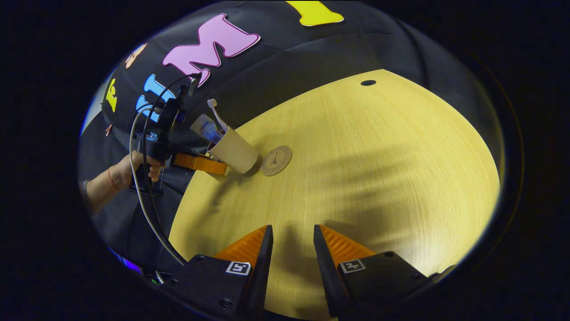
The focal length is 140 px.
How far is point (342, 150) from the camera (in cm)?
23.9
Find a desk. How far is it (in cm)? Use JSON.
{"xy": [378, 169], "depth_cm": 17.5}
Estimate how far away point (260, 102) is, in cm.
55.9
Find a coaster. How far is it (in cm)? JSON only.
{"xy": [276, 160], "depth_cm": 33.0}
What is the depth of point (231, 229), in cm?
26.7
